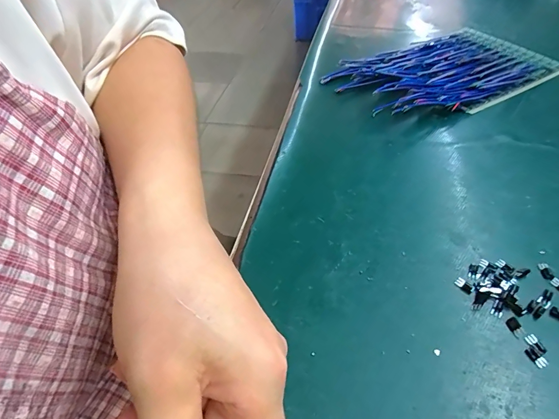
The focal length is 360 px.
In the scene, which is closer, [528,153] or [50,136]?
[50,136]

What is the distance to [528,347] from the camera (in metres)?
0.21

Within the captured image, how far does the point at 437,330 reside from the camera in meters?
0.22

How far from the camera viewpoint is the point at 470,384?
0.20m

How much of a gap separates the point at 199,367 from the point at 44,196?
0.377 ft

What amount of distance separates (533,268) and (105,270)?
28.4cm

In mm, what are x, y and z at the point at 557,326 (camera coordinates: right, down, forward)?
(175, 73, 216)

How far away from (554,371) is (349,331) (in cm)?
11.8

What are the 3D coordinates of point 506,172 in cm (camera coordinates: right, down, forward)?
(21.0, -3.4, 32.1)

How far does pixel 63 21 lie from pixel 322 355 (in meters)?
0.24

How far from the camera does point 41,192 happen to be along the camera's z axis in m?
0.18

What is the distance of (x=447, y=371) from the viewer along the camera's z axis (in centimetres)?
20.5

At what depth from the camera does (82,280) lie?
0.671 ft

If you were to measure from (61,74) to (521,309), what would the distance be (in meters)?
0.31

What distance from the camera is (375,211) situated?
29.5 centimetres

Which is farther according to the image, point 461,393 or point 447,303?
point 447,303

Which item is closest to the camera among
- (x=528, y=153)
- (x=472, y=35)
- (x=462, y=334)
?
(x=462, y=334)

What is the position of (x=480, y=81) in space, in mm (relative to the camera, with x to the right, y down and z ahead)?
(240, -152, 416)

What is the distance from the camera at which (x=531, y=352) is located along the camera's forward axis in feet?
0.68

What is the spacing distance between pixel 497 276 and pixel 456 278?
0.03 meters

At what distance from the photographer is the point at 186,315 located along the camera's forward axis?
0.491 feet

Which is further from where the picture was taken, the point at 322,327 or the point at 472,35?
the point at 472,35

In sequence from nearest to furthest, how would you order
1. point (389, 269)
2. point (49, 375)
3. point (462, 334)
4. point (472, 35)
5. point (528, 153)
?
point (49, 375)
point (462, 334)
point (389, 269)
point (528, 153)
point (472, 35)
